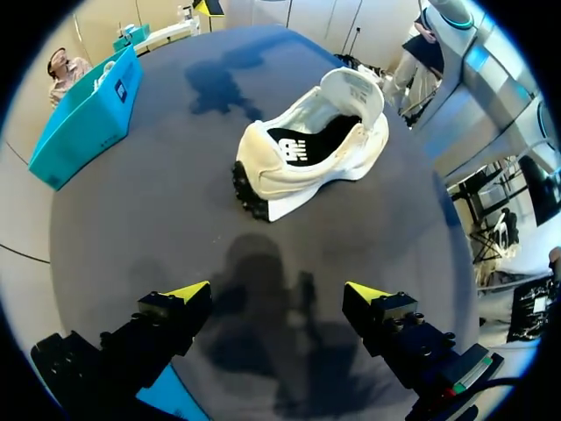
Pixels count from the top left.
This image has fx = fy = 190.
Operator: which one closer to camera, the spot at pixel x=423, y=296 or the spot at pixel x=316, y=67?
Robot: the spot at pixel x=423, y=296
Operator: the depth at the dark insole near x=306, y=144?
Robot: ~22.7 cm
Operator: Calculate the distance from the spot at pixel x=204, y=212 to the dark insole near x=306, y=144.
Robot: ~16.3 cm
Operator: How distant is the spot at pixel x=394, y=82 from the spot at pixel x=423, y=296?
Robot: ~222.3 cm
